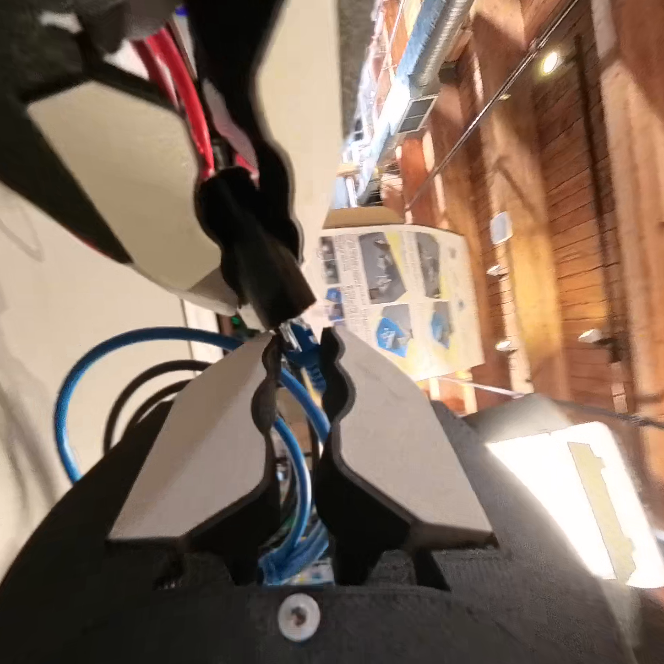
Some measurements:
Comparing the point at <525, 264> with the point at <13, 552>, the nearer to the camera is the point at <13, 552>.
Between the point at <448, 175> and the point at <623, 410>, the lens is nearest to the point at <623, 410>.
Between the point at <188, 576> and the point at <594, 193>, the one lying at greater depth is the point at <594, 193>.
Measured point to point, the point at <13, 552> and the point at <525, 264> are 399 cm apart.
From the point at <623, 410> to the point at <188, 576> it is 381 cm.
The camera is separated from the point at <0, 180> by 7 cm.
